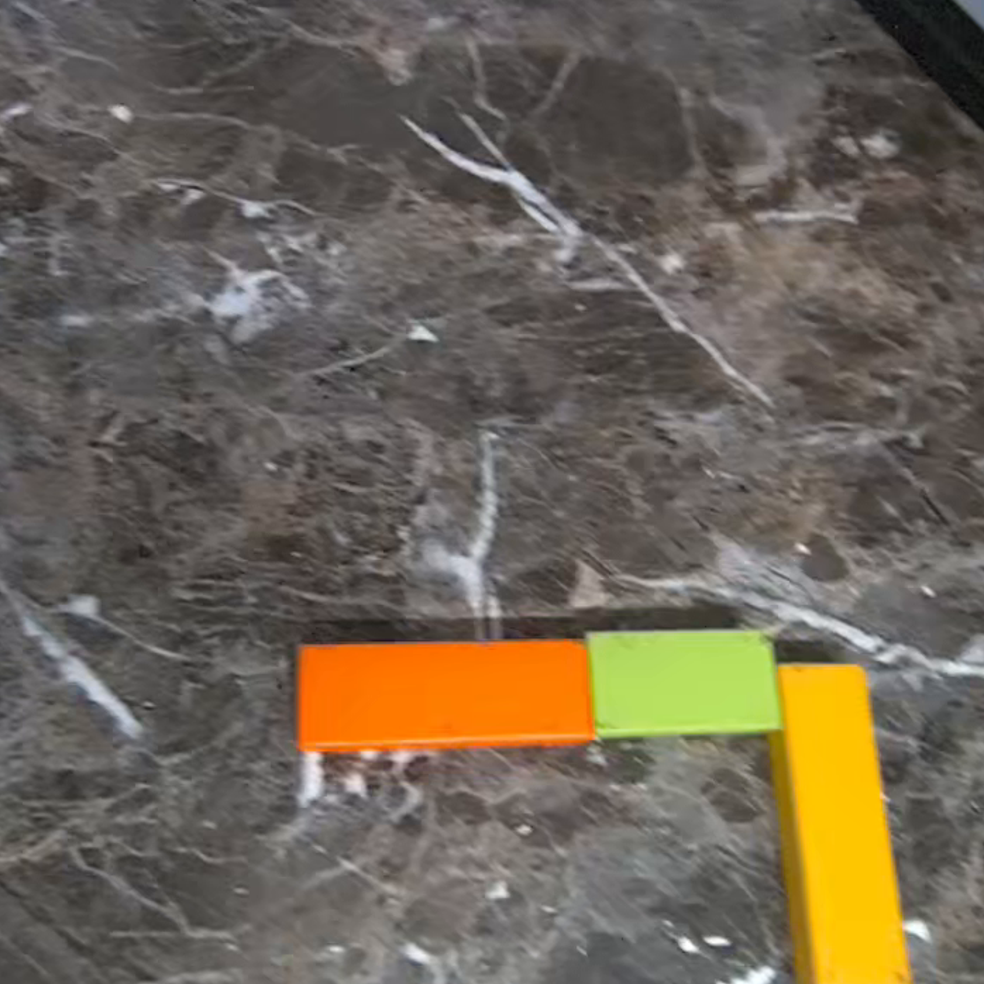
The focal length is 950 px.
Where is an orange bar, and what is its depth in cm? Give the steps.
Pixel: (375, 692)
Opposite edges: (300, 699), (591, 693)
Apparent size = √((591 − 300)² + (699 − 693)²) = 291 px
Physical size ≈ 8.8 cm
Depth = focal length × physical size ÷ apparent size = 950 × 8.8 ÷ 291 = 28.7 cm
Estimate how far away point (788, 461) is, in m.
0.339
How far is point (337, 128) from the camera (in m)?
0.357
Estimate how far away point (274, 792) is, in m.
0.285
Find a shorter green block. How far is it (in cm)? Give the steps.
Pixel: (675, 680)
Opposite edges: (592, 685), (775, 680)
Apparent size = √((775 − 592)² + (685 − 680)²) = 183 px
Physical size ≈ 5.9 cm
Depth = focal length × physical size ÷ apparent size = 950 × 5.9 ÷ 183 = 30.6 cm
